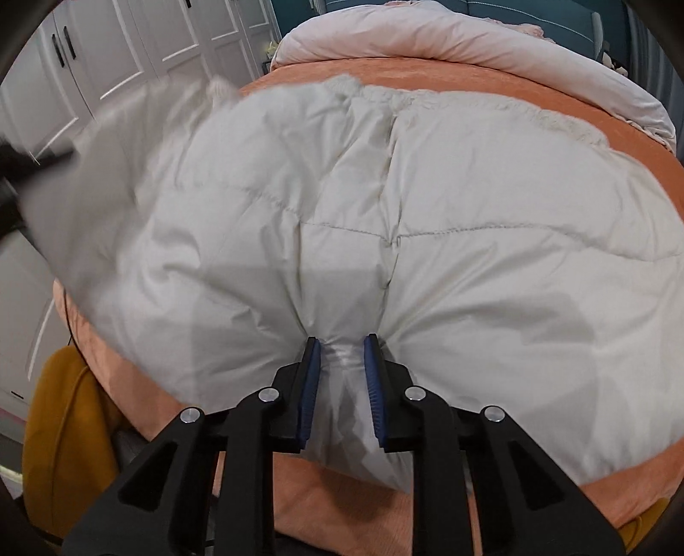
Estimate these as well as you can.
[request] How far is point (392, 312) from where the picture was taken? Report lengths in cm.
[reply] 11.2 cm
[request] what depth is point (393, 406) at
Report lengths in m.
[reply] 0.073 m
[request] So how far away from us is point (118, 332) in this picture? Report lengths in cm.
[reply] 12.9 cm
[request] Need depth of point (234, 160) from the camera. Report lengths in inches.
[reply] 5.7 in
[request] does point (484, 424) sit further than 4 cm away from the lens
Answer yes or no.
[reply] yes
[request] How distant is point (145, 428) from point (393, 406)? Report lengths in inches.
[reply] 7.2 in
